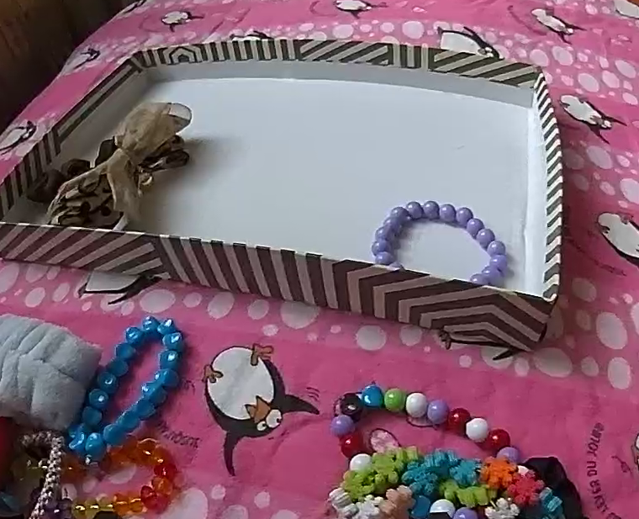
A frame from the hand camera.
* **d(the striped box located at x=260, y=280, the grey scrunchie located at x=14, y=373):** 11.9 centimeters.
* **d(point x=510, y=447, point x=200, y=386):** 13.5 centimeters.
* **d(point x=332, y=417, the brown scrunchie located at x=126, y=161):** 19.1 centimeters.
* **d(point x=370, y=363, point x=247, y=409):** 5.6 centimeters.
